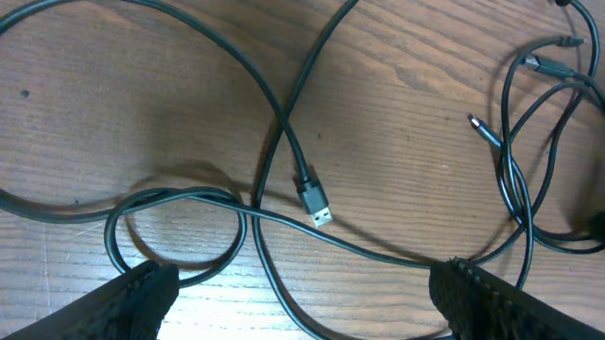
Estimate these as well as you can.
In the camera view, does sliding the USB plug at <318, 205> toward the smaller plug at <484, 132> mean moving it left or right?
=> Right.
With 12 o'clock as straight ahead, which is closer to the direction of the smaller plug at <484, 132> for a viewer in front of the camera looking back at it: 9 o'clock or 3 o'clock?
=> 9 o'clock.
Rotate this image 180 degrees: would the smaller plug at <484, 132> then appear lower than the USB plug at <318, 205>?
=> Yes.
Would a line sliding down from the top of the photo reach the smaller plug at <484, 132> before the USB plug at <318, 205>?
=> Yes.
